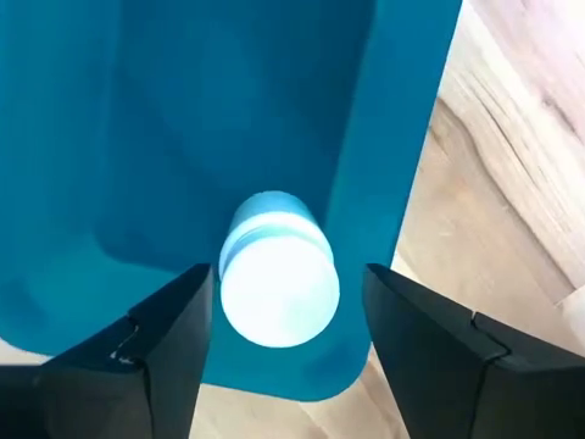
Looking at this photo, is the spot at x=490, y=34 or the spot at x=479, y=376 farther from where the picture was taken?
The spot at x=490, y=34
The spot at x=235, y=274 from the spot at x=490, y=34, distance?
0.153 m
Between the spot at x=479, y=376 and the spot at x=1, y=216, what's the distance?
0.138 m
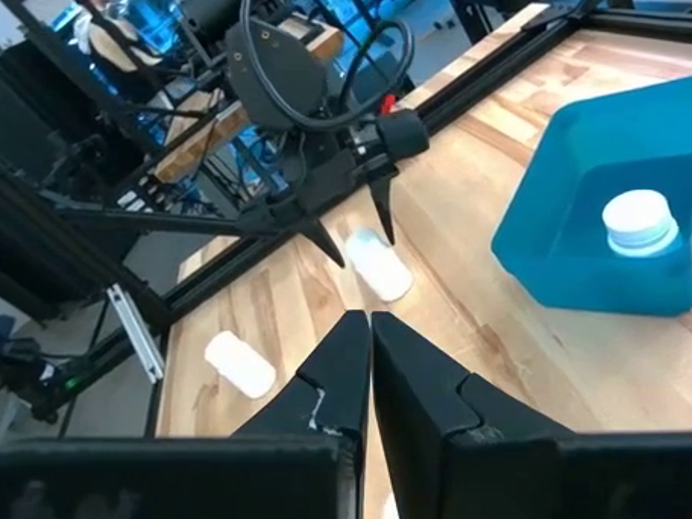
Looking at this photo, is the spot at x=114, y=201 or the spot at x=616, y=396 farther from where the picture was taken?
The spot at x=114, y=201
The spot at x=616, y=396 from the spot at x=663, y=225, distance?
0.110 m
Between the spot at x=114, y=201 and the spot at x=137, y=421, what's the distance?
1.356 m
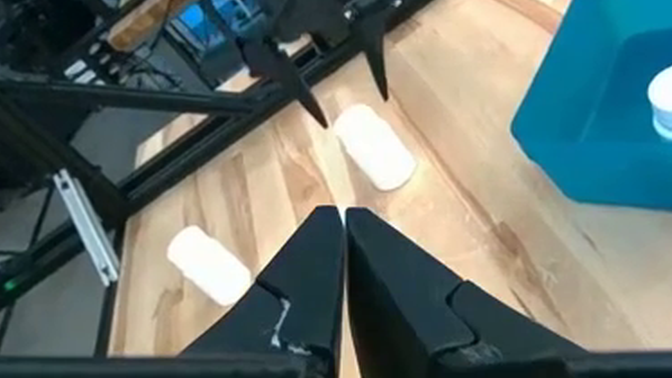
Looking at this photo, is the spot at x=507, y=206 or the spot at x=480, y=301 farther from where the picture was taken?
The spot at x=507, y=206
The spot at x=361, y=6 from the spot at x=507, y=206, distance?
0.178 m
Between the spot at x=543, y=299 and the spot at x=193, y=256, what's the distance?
0.279 m
